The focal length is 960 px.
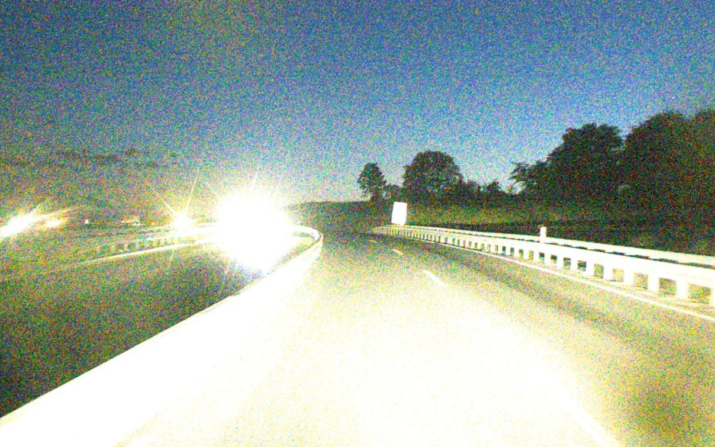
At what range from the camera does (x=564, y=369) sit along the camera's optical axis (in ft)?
31.9

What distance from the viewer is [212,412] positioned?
7.63 metres

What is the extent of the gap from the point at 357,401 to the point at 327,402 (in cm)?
26

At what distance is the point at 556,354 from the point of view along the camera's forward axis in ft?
35.8

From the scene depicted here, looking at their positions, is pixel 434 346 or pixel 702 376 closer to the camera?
pixel 702 376

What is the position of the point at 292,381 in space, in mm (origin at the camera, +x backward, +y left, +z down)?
(-9043, 611, 1415)

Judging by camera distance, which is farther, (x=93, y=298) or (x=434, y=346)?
(x=93, y=298)

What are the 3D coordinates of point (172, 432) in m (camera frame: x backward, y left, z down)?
(-6.86, 1.30, 1.40)

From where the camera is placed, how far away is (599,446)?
6.46 metres

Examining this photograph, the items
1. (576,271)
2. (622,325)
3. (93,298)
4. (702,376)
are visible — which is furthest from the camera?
(576,271)

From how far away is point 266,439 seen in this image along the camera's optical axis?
21.8ft

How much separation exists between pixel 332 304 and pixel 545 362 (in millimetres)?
6960

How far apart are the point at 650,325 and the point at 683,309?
2686 mm

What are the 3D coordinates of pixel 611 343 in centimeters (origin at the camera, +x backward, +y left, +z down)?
(-1207, -324, 146)

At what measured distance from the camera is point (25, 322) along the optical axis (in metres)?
13.9

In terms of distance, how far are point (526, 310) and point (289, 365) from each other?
7.18 metres

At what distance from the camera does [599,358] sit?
421 inches

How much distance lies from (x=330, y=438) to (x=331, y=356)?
3.93 m

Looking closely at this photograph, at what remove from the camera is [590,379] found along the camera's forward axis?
918 cm

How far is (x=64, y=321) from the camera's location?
46.1ft

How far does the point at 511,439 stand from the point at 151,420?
8.74 ft

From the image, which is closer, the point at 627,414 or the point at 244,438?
the point at 244,438

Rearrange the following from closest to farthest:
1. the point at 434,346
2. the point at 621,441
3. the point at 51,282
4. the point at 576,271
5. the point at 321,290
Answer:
1. the point at 621,441
2. the point at 434,346
3. the point at 321,290
4. the point at 51,282
5. the point at 576,271
